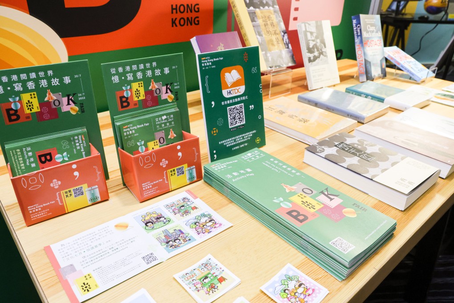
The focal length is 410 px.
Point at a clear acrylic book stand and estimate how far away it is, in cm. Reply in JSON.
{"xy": [276, 82], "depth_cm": 102.7}
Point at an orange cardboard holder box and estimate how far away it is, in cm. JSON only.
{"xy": [60, 188], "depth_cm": 55.6}
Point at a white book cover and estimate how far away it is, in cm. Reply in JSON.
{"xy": [318, 53], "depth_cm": 99.2}
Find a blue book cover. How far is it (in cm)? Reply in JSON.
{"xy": [344, 104], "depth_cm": 85.5}
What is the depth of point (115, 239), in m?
0.53
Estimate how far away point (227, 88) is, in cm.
66.4
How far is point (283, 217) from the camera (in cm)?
53.8
